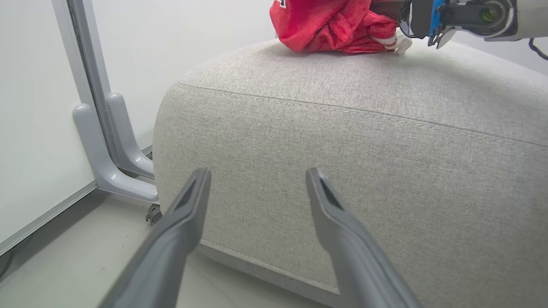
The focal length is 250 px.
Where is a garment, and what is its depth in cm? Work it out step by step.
Pixel: (325, 20)
Edge pixels: (271, 17), (389, 17)
Span in the image = 389 - 271 = 118 px
Actual span ≈ 13.4 cm
Distance = focal length * actual span / span in the image = 250 * 13.4 / 118 = 28.4 cm
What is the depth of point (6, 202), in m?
0.383
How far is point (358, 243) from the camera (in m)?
0.065
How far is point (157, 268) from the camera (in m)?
0.065
